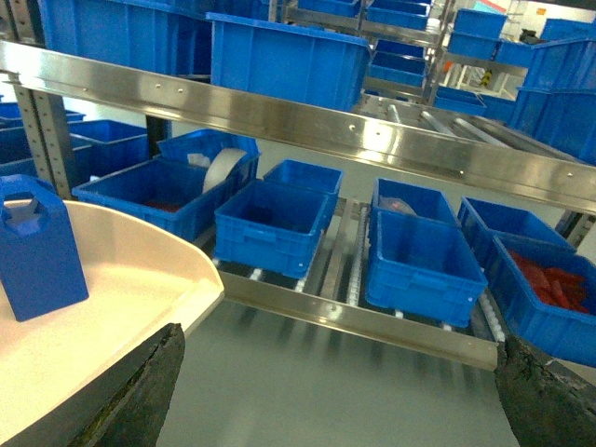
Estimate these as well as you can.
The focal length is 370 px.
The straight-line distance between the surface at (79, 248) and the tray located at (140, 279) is 2 inches.
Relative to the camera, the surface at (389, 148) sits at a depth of 34 inches.
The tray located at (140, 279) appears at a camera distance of 12 inches.
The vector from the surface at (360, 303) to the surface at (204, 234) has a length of 24 inches.
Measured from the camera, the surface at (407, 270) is 43 inches away.
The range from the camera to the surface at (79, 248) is 12 inches.
